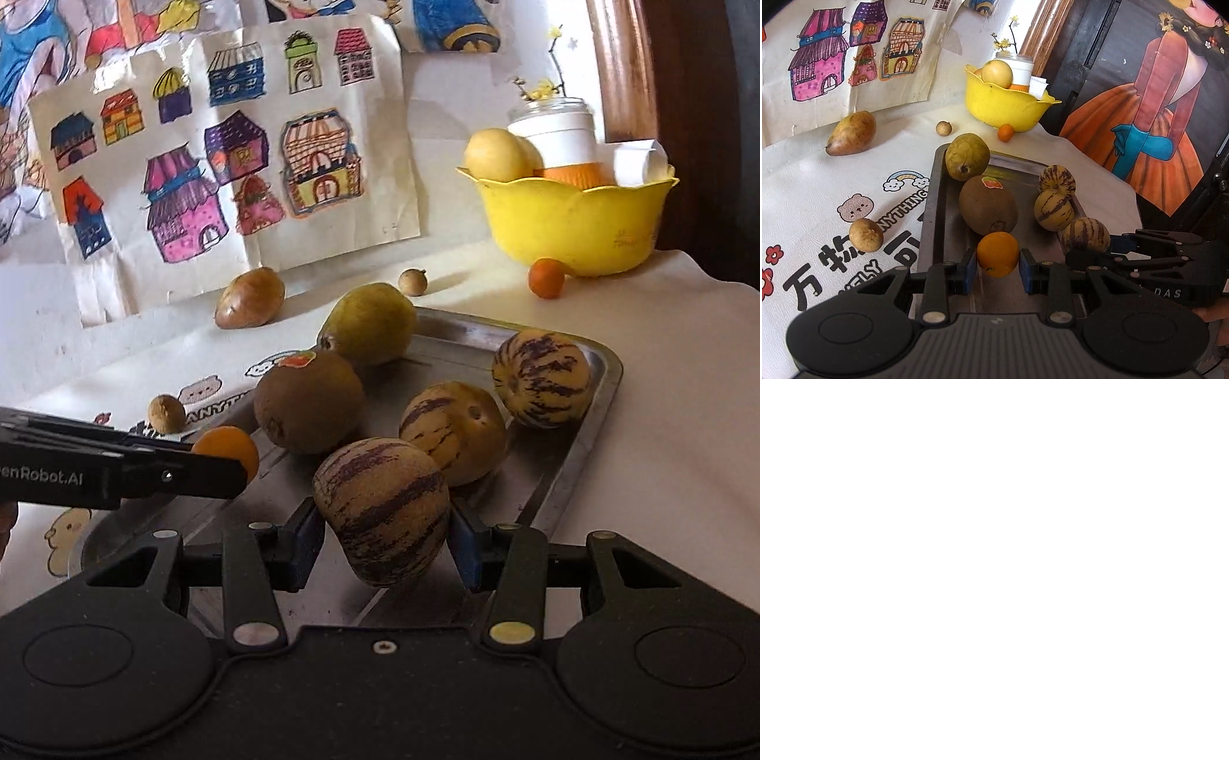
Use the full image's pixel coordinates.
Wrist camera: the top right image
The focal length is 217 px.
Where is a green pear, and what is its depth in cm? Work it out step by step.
Position in the image: (967, 160)
Endpoints: (945, 166), (988, 147)
Span in the image = √((988 - 945)² + (166 - 147)²) = 47 px
Actual span ≈ 5.5 cm
Depth = focal length × actual span / span in the image = 217 × 5.5 / 47 = 25.4 cm
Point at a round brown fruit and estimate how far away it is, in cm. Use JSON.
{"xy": [866, 235], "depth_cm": 14.1}
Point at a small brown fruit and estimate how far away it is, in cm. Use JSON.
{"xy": [944, 128], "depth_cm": 32.8}
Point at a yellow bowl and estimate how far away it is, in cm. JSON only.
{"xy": [1004, 105], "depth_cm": 36.7}
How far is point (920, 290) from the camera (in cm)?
9.2
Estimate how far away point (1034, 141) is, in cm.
45.3
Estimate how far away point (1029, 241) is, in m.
0.23
